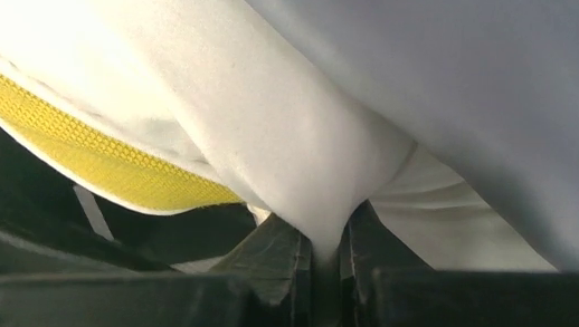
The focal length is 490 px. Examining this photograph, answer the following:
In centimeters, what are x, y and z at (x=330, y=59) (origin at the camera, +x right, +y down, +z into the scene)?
(0.9, -2.2, 10.2)

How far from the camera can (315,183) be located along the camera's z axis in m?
0.103

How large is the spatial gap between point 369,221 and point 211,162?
3.6cm

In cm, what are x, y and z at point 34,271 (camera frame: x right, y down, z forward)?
(-9.1, 3.9, 18.6)

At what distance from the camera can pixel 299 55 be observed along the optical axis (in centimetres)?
10.2

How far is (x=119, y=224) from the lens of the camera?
22.6 centimetres

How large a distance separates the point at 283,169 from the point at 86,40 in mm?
48

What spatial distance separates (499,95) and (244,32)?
6.6cm

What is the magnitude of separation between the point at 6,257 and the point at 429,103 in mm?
159

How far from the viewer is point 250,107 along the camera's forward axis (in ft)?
0.332

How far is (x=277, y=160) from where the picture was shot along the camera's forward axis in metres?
0.102

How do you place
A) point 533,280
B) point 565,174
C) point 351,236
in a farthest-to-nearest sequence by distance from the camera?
point 565,174 > point 351,236 > point 533,280

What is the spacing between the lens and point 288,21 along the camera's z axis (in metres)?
0.099

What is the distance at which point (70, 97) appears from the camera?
10.8 centimetres

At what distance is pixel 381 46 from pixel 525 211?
0.203 ft

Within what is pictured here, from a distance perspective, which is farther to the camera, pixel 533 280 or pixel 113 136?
pixel 113 136

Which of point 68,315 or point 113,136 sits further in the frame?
point 113,136

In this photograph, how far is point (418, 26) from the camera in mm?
110

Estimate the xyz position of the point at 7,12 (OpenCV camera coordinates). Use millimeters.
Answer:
(-58, -31, 103)

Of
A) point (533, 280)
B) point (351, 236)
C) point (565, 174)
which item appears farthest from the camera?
point (565, 174)

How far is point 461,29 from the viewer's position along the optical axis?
11.4 cm

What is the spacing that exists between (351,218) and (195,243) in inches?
5.33
